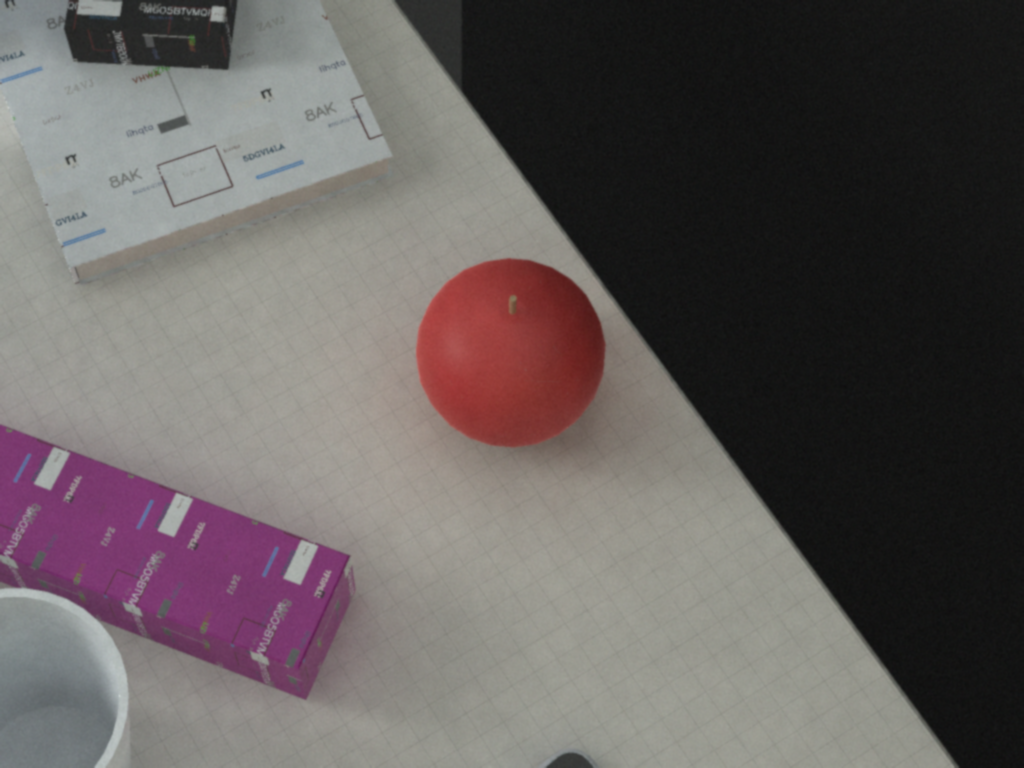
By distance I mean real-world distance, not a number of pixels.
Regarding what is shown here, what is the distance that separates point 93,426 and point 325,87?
0.17 m

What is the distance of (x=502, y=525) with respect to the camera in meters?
0.79

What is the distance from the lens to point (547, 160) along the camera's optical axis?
1.55m

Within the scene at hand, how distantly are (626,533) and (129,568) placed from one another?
0.19 m

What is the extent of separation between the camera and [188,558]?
0.74 meters

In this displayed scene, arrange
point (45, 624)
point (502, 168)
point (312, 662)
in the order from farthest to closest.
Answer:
point (502, 168)
point (312, 662)
point (45, 624)

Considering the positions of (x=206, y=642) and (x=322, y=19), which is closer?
(x=206, y=642)

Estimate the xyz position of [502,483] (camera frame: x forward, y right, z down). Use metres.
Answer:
(0.793, -0.004, 0.039)

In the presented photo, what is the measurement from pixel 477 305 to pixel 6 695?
0.22 metres

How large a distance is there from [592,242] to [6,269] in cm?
77.2

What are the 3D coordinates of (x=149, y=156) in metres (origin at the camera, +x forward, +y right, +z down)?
(0.837, -0.150, -0.094)

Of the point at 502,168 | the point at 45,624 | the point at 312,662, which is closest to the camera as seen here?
the point at 45,624

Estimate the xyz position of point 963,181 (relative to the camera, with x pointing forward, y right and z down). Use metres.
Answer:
(1.010, 0.226, -0.101)

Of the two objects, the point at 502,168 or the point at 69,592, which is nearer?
the point at 69,592

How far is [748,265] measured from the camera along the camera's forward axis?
130.4 cm

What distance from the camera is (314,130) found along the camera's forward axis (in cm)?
84.4

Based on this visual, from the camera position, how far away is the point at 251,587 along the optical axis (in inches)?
28.82

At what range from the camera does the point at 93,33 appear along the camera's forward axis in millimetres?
836

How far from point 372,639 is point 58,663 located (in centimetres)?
11.8

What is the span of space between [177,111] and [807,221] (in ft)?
1.54

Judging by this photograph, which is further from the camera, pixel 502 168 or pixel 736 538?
pixel 502 168

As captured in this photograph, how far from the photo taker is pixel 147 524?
0.74 m

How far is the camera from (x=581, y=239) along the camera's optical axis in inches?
61.83
